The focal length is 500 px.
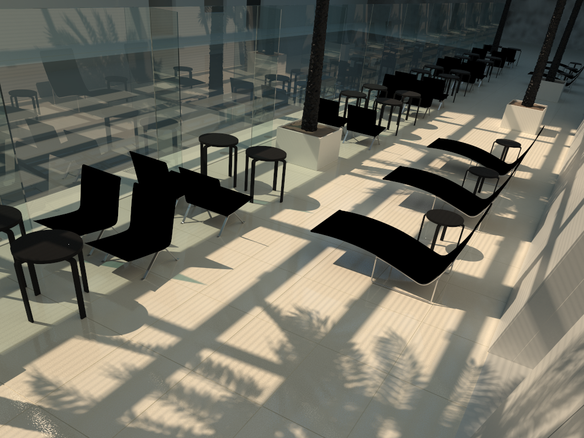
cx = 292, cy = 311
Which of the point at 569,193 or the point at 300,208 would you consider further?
the point at 300,208

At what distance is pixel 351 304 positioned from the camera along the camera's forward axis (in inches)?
242

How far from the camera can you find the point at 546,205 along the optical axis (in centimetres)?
951

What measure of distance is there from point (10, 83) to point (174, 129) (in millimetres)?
2565

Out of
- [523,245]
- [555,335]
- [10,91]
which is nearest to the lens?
[555,335]

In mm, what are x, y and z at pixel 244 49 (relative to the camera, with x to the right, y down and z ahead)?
(-896, -4922, 9355)

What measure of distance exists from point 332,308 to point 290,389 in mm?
1534

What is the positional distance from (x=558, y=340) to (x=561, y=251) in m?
0.91

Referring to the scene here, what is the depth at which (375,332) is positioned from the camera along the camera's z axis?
5.71 meters

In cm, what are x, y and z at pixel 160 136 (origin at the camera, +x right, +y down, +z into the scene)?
(-216, -287, 817)

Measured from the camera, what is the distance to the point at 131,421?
431 centimetres

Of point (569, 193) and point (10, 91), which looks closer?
point (10, 91)

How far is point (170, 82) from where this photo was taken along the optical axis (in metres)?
7.57

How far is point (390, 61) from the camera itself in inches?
631

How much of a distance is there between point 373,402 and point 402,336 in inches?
47.1

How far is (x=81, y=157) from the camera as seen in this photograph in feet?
23.2

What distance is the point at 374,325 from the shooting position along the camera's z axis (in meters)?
5.82

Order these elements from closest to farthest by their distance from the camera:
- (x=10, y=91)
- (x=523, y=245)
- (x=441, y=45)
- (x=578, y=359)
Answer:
(x=578, y=359), (x=10, y=91), (x=523, y=245), (x=441, y=45)

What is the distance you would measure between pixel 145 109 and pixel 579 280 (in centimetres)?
653

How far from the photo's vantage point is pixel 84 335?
17.0ft

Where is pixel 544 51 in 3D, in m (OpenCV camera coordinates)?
(6.90, -7.10, 13.59)

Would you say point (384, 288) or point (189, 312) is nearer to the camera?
point (189, 312)

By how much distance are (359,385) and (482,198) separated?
6266 mm
